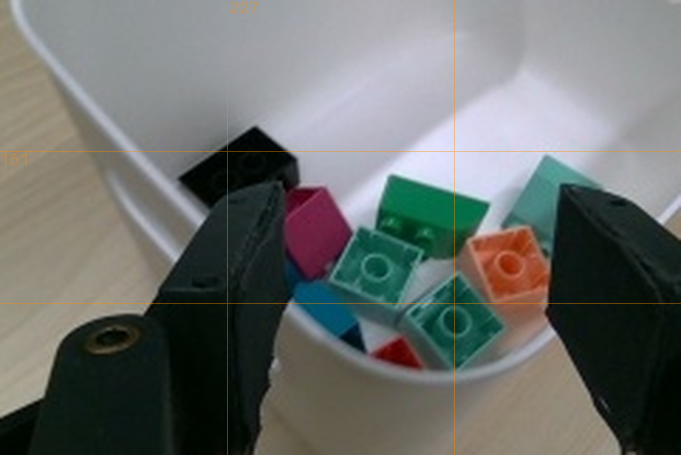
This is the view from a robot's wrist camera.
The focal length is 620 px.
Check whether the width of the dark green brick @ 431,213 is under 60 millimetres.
yes
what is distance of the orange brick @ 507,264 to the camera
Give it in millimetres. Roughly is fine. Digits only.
266
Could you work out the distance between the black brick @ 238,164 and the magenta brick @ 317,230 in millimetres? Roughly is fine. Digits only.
53
